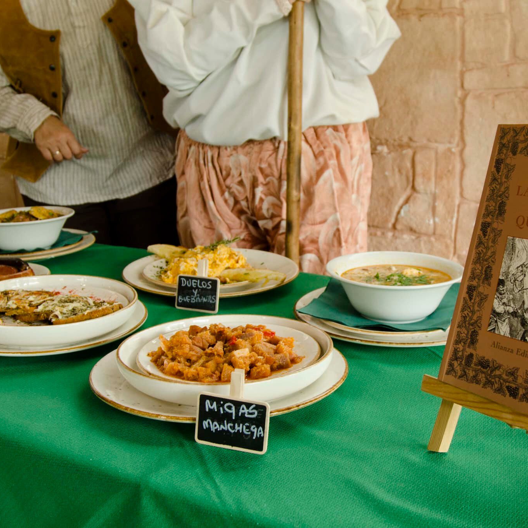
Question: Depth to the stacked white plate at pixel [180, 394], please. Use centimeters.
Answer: Approx. 79.8 cm.

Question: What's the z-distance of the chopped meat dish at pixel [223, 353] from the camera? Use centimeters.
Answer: Approx. 87.4 cm.

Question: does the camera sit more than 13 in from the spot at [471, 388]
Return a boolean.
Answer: True

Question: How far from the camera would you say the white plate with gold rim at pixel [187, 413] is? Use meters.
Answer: Approx. 0.800 m.

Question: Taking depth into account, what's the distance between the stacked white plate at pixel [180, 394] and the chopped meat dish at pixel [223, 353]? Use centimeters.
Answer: Approx. 8.9 cm.

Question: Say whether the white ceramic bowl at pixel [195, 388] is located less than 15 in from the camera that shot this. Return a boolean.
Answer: False

